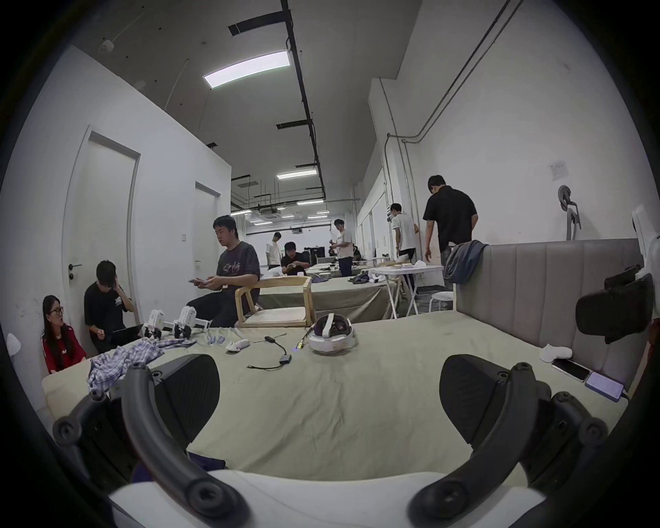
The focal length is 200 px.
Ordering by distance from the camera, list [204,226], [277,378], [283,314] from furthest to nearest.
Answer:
[204,226]
[283,314]
[277,378]

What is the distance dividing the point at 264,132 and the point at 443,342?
6.64 metres

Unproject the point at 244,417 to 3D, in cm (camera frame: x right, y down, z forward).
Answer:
(-21.6, 38.3, 36.1)

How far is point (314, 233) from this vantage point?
7.07 metres

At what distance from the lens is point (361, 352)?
27.65 inches

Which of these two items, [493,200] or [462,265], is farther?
[493,200]

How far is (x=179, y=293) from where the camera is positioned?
6.989 ft

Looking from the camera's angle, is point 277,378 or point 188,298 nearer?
point 277,378

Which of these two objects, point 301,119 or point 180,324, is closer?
point 180,324

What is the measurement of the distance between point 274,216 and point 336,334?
728.0 cm

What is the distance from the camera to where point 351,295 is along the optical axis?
2108 mm

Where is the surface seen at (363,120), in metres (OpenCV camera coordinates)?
(1.034, -4.475, 4.970)

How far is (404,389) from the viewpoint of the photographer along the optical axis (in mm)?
445

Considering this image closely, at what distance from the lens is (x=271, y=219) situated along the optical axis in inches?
289.05

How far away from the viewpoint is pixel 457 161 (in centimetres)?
234.4

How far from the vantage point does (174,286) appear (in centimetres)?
205.2

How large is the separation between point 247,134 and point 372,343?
662.7 cm

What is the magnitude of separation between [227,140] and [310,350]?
680.2 centimetres

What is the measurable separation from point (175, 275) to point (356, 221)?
248.64 inches

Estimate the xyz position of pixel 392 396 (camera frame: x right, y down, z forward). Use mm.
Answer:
(163, 348, 423)

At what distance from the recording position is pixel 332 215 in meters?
7.38

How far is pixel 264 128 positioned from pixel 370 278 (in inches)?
216.46

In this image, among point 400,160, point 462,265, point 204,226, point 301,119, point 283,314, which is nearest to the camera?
point 462,265
